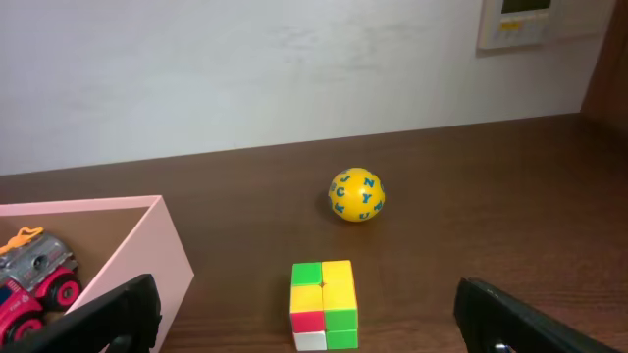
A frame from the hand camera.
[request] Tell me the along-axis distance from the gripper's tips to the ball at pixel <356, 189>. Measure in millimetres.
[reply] 246
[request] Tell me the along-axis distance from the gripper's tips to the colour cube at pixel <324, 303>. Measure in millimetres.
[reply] 102
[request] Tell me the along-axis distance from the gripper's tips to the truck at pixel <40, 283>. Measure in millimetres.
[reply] 140
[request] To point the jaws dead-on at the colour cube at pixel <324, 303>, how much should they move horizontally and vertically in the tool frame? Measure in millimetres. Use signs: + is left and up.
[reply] (-9, -111)
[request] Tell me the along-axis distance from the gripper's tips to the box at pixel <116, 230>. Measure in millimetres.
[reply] 176
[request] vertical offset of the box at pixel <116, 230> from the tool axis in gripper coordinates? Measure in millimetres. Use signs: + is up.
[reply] -100
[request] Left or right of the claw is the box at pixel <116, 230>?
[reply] left
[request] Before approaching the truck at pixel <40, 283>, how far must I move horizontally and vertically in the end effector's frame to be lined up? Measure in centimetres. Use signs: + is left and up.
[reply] (+24.0, -13.2)
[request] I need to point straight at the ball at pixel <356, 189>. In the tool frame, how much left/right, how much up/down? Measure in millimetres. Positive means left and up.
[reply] (-49, -91)
